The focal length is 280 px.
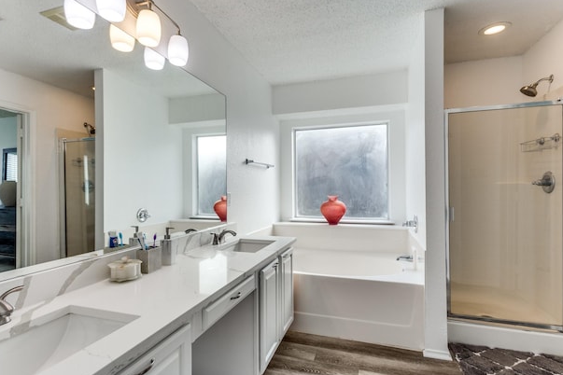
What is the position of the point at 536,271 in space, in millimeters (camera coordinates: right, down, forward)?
(2111, 702, 2403)

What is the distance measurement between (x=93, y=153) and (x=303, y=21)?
176 centimetres

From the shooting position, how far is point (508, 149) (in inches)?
99.5

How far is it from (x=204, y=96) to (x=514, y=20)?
8.06 feet

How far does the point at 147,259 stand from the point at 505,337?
2.54 m

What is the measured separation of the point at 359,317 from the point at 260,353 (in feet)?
3.25

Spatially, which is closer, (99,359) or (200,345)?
(99,359)

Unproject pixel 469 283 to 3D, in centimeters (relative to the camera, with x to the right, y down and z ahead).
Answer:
(163, 83, 251)

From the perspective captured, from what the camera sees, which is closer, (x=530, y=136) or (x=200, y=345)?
(x=200, y=345)

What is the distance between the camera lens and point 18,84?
1002 millimetres

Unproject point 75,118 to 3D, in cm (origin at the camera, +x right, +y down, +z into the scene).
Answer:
(-86, -29, 117)

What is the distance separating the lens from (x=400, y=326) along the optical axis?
2.19m

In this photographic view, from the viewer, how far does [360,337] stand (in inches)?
89.2

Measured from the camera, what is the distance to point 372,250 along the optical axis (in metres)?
3.28

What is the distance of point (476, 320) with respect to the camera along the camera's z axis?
2240 millimetres

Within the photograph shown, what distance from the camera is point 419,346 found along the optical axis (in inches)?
84.3

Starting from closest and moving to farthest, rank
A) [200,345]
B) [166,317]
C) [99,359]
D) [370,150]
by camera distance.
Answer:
[99,359] → [166,317] → [200,345] → [370,150]

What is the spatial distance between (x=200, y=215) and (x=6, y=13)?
1.41 m

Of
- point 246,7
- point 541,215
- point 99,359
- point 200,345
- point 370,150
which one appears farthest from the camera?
point 370,150

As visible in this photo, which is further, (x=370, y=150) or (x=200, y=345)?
(x=370, y=150)

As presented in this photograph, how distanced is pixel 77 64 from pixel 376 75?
112 inches

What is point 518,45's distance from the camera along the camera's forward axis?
2652mm

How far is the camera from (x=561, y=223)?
221 centimetres
